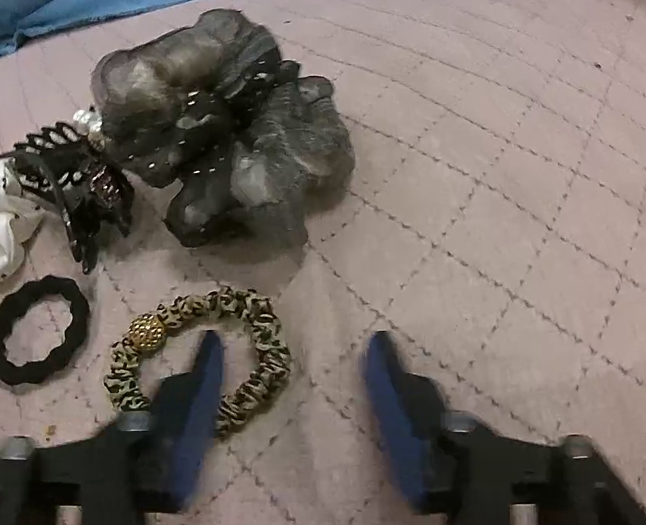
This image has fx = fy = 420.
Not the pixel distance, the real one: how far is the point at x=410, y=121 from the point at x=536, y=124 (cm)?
Approx. 6.3 cm.
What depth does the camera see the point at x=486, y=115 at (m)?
Approx. 0.180 m.
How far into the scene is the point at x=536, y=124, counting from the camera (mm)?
Approx. 172 mm.
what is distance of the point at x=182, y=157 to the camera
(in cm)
Approx. 14.1 cm.
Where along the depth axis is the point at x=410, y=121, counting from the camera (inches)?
Approx. 7.2 in.
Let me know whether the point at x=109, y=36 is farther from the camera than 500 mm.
No.
